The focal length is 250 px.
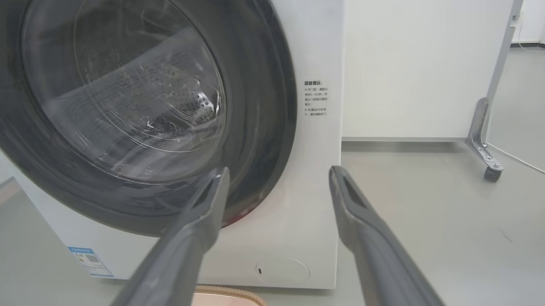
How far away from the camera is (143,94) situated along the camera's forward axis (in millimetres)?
427

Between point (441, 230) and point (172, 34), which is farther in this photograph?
point (441, 230)

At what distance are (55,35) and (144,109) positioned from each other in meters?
0.152

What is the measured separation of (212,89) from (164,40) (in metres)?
0.090

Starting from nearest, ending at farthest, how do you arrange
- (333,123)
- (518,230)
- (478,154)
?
(333,123) < (518,230) < (478,154)

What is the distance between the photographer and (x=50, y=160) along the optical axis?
440 millimetres

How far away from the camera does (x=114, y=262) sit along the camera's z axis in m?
0.574

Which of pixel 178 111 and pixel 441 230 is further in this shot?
pixel 441 230

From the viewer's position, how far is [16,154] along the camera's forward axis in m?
0.429

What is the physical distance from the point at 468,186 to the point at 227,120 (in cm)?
87.7

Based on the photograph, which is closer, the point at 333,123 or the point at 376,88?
the point at 333,123

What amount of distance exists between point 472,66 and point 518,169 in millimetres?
423

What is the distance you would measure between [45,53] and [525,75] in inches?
104.27

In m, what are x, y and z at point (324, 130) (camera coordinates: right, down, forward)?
(0.074, -0.033, 0.364)

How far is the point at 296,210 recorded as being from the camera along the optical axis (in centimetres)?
43.9

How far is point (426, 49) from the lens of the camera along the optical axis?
83.9cm

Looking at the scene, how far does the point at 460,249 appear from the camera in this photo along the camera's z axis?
0.606 meters

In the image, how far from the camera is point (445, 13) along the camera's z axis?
0.781 meters

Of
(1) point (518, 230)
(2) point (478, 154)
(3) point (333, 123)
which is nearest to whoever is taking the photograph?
(3) point (333, 123)

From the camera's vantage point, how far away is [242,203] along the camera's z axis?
40.5 centimetres

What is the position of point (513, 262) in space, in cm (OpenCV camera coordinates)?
(58.7, 26.6, 54.7)

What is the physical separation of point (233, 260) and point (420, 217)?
1.874 ft

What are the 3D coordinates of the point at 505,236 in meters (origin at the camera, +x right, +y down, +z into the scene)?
(0.627, 0.224, 0.615)
